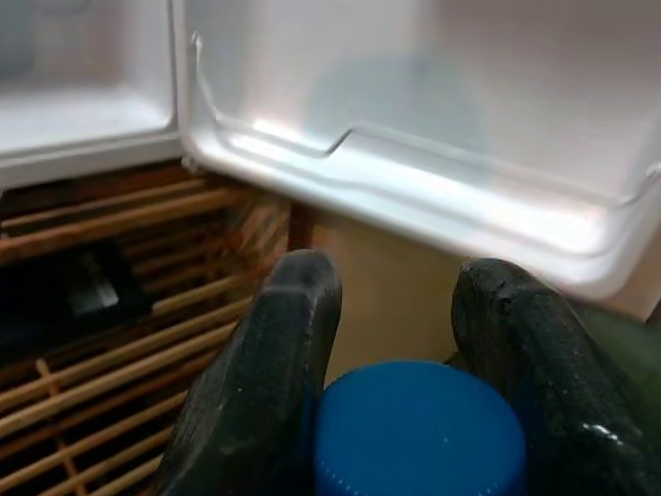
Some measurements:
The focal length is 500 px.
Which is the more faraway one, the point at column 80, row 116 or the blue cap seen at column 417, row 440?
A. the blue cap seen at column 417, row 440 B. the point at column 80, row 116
B
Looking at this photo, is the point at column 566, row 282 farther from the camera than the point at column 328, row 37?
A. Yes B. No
B
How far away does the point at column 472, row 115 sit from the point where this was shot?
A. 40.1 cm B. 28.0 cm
B
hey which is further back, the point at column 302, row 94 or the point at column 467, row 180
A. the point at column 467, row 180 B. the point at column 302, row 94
B
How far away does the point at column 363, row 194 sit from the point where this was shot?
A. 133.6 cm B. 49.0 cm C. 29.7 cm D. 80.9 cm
C
